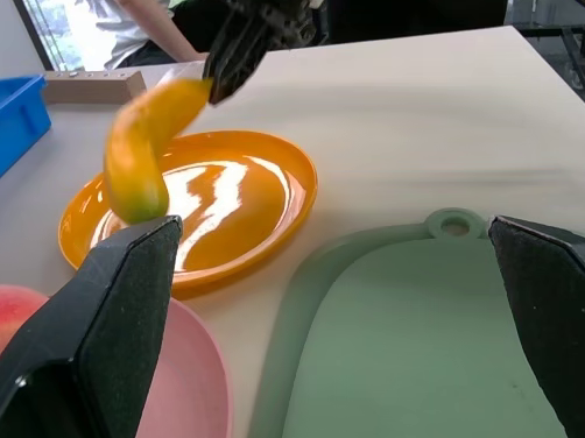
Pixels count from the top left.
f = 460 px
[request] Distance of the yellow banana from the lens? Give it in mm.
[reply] 276 millimetres
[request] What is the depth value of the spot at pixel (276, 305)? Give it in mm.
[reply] 277 millimetres
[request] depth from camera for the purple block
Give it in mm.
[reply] I don't see any purple block in this image.
